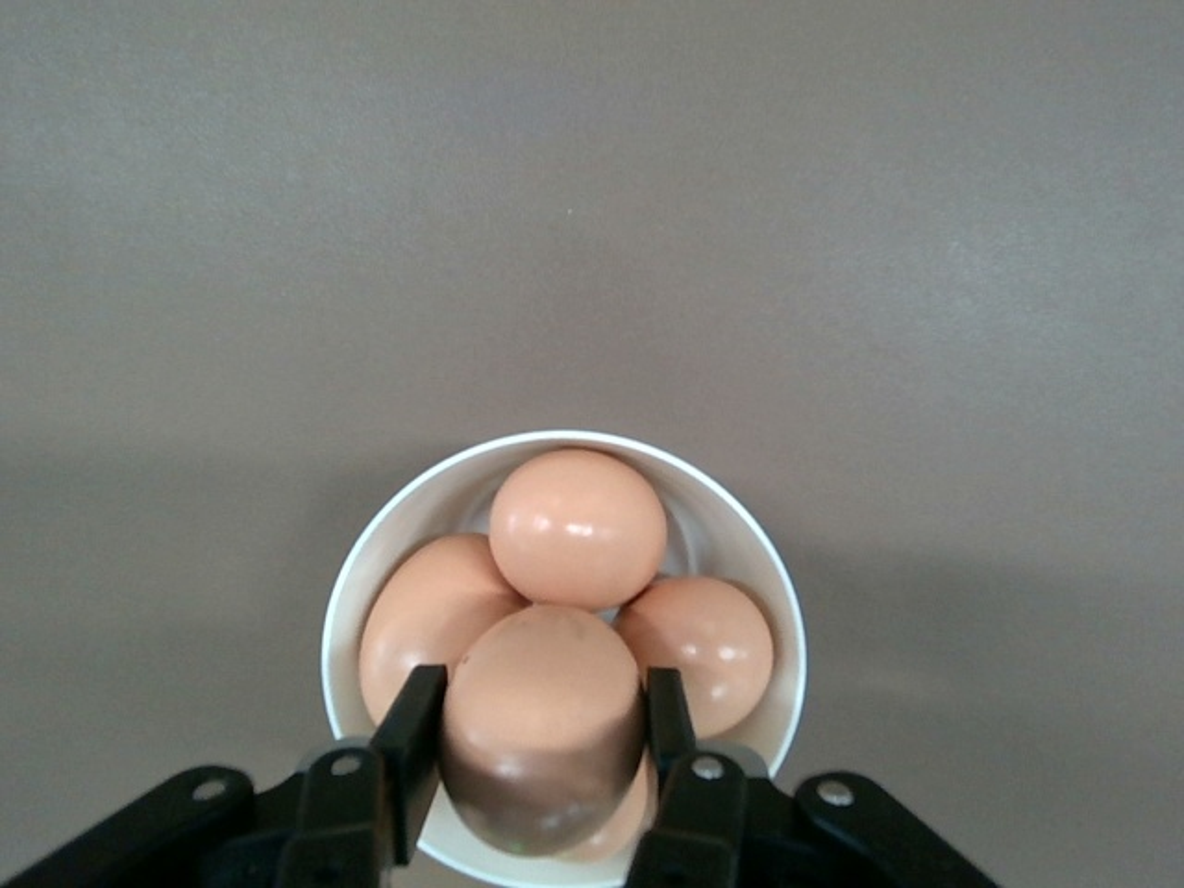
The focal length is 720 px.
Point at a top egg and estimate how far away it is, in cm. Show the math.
Position in the image: (578, 518)
Opposite edges: (490, 515), (664, 541)
Span in pixels = √((664 − 490)² + (541 − 515)²) = 176 px
Physical span ≈ 4.2 cm
Depth = focal length × physical span ÷ span in pixels = 720 × 4.2 ÷ 176 = 17.2 cm
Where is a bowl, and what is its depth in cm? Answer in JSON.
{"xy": [716, 541], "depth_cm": 18.8}
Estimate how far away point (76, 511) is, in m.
0.215
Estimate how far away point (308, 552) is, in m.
0.217
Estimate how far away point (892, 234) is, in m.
0.211
